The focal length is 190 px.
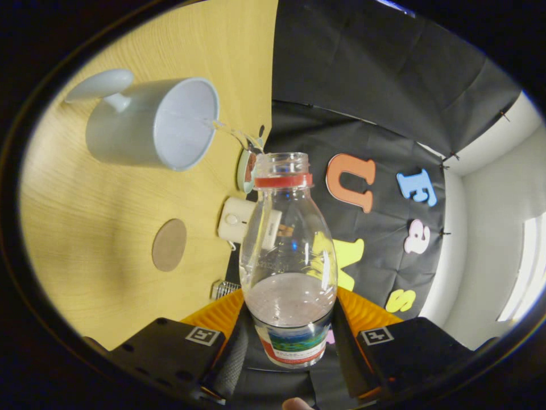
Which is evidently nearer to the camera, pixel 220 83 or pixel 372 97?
pixel 220 83

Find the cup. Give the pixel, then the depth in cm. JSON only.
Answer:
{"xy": [154, 122], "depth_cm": 9.0}

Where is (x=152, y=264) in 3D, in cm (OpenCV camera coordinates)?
(-21.5, 11.5, 26.1)

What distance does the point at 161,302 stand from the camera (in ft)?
0.93

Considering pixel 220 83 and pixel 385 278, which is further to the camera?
pixel 385 278

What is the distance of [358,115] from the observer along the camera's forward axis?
925 mm

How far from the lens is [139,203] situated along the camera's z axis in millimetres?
216

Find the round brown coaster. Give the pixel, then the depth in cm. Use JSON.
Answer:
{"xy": [169, 245], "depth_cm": 31.6}

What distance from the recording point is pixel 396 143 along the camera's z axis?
979 millimetres

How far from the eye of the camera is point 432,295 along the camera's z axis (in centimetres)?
89.3

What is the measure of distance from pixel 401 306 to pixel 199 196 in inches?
52.58

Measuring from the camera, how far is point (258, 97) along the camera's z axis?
22.35 inches

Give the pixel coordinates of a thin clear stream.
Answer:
(231, 131)

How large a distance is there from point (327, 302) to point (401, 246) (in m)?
1.10

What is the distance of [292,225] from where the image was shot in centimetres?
9.5

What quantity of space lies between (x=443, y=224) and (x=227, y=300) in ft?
5.19

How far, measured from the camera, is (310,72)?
0.71 metres

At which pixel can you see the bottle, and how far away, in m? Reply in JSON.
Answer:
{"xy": [288, 256], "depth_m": 0.093}

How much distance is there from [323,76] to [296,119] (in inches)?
13.18

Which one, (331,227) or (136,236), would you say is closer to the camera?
(136,236)

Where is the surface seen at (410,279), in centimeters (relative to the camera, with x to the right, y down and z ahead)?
(87.8, 55.1, 86.3)
